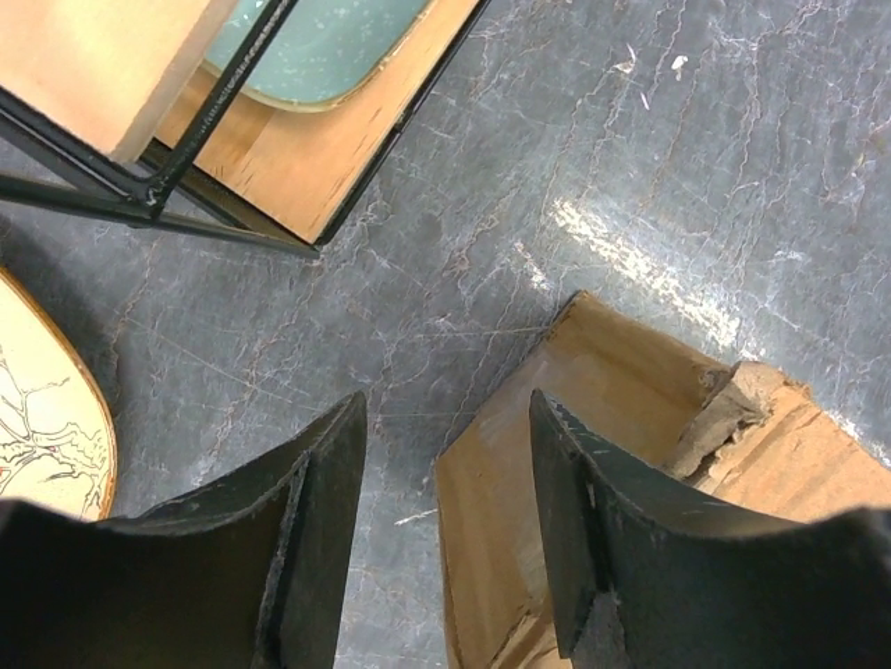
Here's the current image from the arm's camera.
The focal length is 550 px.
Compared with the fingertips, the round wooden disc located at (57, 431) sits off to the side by 172 millimetres left.
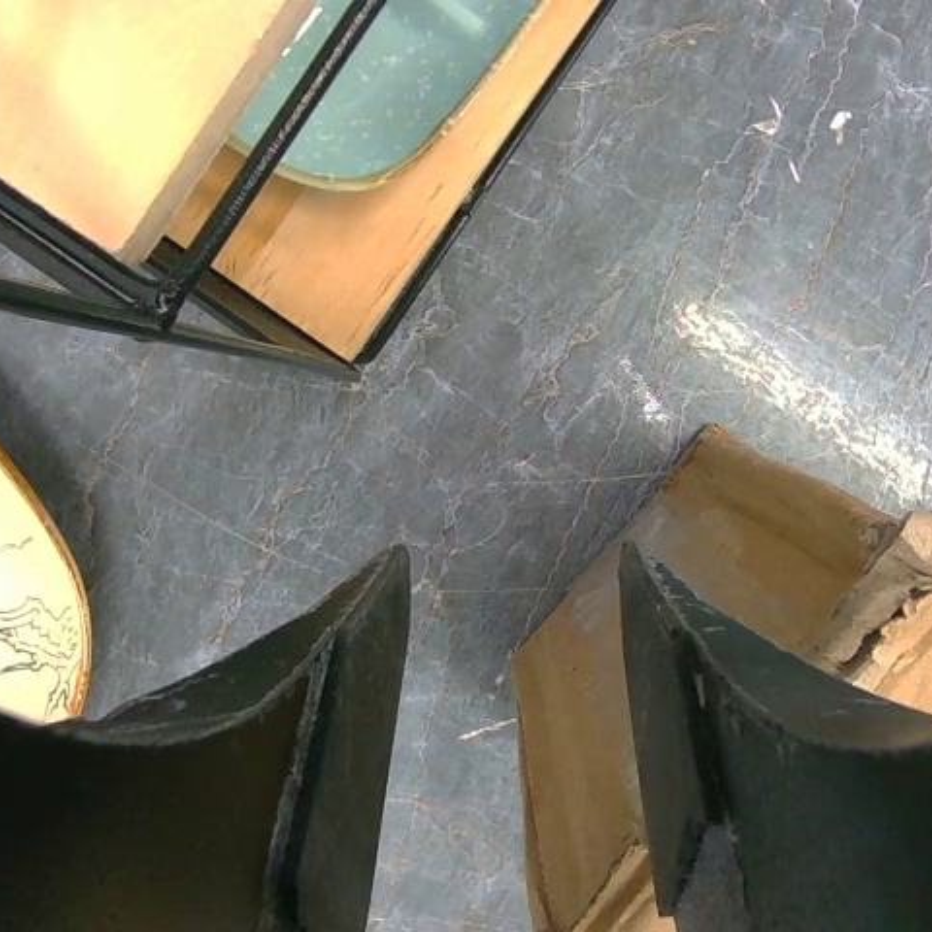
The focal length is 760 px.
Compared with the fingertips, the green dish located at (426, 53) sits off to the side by 26 millimetres left.
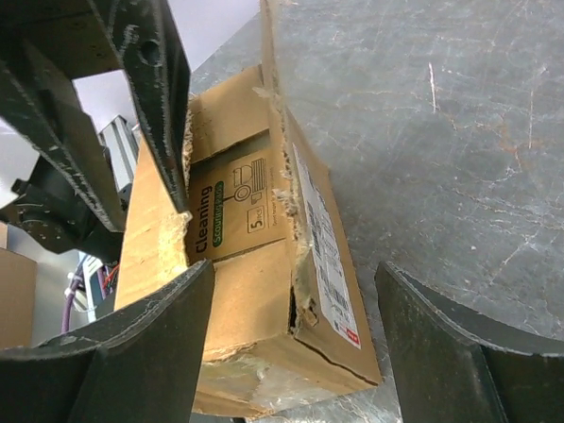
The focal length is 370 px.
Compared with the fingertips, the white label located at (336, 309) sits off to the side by 22 millimetres right.
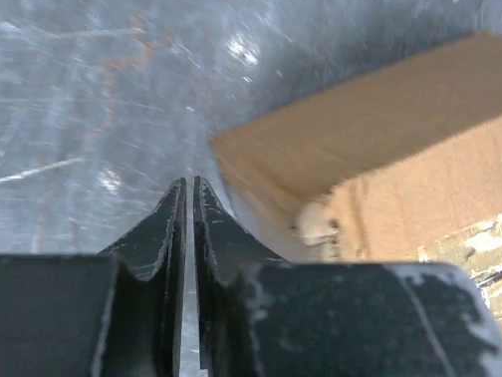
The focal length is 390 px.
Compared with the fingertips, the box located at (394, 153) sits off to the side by 69 millimetres right.
